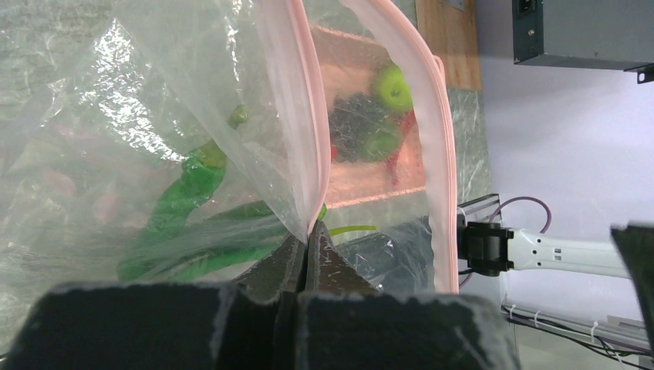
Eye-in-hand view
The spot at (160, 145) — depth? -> approximately 13.0 inches
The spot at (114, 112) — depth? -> approximately 12.4 inches
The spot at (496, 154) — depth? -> approximately 32.3 inches
